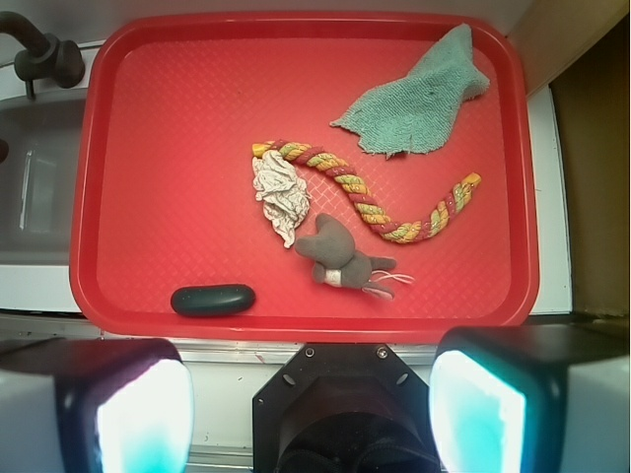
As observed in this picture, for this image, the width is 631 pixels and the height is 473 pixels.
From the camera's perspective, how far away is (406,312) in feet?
0.905

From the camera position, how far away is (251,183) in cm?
29.0

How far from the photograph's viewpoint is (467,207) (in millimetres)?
282

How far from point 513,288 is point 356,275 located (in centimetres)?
14.3

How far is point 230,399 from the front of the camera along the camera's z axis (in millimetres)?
275

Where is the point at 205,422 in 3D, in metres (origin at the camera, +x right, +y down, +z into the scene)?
(-0.081, 0.156, 0.273)

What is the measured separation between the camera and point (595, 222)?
0.253 meters

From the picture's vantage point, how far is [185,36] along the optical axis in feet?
0.987

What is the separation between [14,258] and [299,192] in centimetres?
28.4

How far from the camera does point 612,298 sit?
23.6cm

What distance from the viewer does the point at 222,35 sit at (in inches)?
11.83

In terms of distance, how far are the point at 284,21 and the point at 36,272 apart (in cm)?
33.1

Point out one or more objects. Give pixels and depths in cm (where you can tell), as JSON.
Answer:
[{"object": "white paper", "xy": [278, 196], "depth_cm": 25.7}, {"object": "yellow-red rope toy", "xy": [371, 203]}, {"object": "red tray", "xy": [147, 79], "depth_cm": 30.2}, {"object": "blue-grey terry cloth", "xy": [423, 98], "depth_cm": 27.7}, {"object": "grey plush mouse", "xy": [340, 256], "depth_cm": 24.4}]

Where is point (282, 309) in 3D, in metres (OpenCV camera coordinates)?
(-0.015, 0.059, 0.279)

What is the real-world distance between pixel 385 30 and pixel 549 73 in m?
0.148
